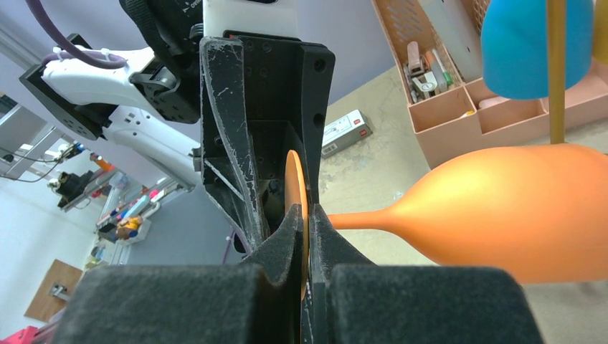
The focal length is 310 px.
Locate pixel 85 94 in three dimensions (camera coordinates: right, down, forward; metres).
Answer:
(-0.276, -0.102, 0.379)

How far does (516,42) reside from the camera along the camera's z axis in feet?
0.819

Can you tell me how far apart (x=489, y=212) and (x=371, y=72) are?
2.129 feet

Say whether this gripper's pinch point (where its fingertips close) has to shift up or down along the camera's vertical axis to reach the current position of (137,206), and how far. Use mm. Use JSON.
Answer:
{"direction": "down", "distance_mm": 67}

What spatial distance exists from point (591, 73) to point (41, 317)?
9.950ft

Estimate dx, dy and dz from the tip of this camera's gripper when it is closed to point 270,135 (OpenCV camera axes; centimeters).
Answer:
(-2.4, -4.3, 5.7)

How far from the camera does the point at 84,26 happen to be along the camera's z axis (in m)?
0.611

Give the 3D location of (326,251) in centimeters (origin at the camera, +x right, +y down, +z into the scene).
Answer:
(0.5, 2.1, 8.8)

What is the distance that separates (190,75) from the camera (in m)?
0.277

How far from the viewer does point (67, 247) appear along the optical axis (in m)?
2.462

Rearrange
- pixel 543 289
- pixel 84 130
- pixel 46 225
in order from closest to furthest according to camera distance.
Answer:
pixel 543 289, pixel 84 130, pixel 46 225

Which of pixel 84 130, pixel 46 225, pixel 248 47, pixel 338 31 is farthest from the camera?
pixel 46 225

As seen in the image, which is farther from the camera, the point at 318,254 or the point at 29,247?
the point at 29,247

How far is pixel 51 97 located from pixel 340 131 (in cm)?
45.4

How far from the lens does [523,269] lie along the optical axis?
147mm

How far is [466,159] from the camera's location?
6.50 inches

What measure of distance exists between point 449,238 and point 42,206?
3151 mm

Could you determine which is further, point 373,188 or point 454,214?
point 373,188

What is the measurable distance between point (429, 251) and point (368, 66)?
0.642 metres

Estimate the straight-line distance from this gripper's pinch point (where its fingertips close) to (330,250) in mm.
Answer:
62

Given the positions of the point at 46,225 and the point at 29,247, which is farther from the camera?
the point at 46,225

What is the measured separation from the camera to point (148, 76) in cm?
29.6

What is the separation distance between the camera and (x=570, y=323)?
30.8cm

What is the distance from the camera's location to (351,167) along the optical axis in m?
0.595

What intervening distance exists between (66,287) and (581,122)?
3.074 meters

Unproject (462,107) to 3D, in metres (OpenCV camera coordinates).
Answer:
(0.233, -0.106, 0.473)

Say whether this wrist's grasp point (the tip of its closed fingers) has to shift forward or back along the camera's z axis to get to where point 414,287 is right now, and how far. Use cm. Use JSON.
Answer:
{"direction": "back", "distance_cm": 11.7}
